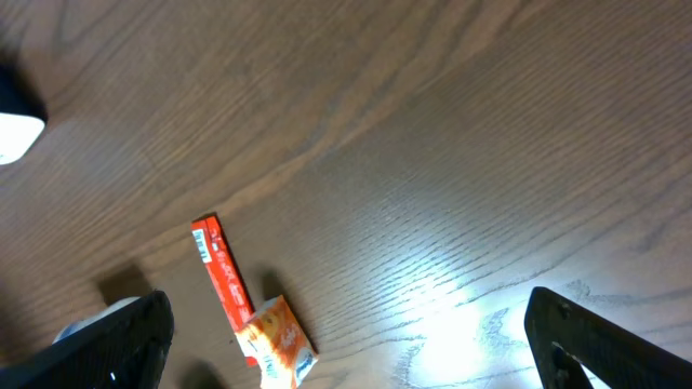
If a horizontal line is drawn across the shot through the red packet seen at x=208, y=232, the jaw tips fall below it.
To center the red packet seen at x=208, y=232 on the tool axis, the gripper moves 131 mm left and 104 mm down.
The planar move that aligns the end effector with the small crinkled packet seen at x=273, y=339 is 60 mm left and 165 mm down.
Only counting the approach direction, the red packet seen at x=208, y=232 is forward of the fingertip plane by 218 mm.
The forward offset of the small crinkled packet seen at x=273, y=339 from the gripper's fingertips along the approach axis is 146 mm.
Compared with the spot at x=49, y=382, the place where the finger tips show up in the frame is higher.
